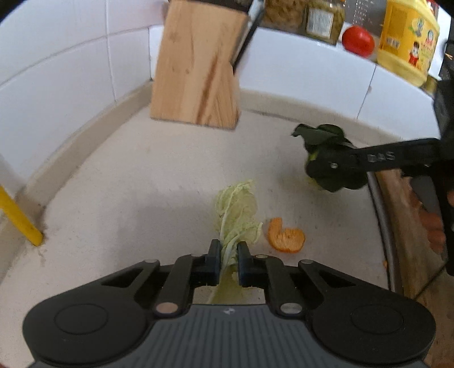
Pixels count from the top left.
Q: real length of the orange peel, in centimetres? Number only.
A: 3.9
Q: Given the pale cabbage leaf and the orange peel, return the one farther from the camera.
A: orange peel
